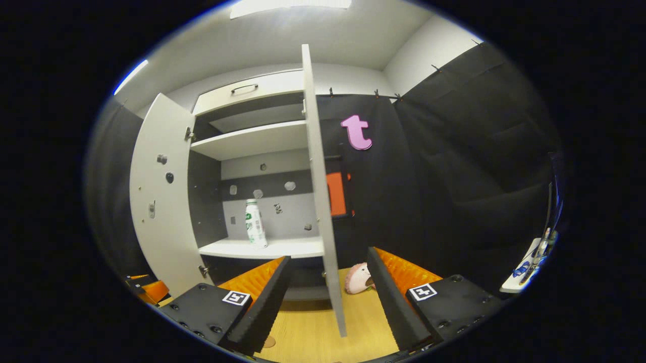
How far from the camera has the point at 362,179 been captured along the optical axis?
3.313 ft

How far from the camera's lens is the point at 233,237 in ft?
2.283

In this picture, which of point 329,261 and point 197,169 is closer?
point 329,261

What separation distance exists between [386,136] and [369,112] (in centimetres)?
26.6

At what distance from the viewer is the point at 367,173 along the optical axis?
101.8cm

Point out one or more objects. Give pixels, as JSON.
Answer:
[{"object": "worktop", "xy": [308, 338]}]

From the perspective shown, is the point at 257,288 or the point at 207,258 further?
the point at 207,258

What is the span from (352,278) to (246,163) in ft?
2.824

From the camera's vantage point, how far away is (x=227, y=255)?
1.407 ft

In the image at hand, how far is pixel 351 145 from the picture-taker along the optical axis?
3.410 ft

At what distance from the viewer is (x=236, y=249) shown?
1.595ft

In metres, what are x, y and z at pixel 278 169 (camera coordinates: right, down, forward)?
(-0.225, -0.089, 0.771)

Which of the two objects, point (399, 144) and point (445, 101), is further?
point (399, 144)

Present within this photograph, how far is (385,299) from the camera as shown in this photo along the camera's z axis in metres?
0.074

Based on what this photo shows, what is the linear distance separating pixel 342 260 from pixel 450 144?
111.9 centimetres

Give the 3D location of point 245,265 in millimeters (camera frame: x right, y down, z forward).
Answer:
(-439, 506, 716)

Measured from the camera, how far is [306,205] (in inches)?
30.38

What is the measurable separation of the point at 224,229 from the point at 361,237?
808 millimetres
